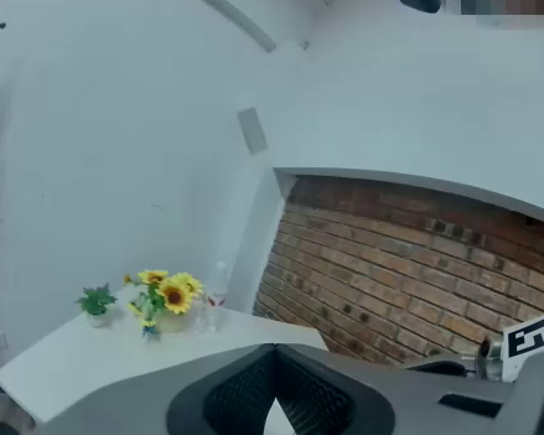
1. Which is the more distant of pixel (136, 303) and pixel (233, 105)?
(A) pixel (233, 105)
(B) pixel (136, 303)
A
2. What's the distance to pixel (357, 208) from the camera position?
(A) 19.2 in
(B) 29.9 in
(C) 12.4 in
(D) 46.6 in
B
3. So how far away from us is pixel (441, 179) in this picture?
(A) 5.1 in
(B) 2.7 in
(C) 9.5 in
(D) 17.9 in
D
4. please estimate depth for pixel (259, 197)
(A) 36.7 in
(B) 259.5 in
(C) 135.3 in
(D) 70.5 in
A
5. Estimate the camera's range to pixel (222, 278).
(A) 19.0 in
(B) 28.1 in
A
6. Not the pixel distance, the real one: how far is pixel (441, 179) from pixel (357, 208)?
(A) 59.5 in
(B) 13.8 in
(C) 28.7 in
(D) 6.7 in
B
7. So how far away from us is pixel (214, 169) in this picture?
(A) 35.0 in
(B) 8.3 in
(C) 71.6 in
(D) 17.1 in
A
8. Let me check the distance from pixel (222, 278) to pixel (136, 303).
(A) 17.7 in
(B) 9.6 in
B
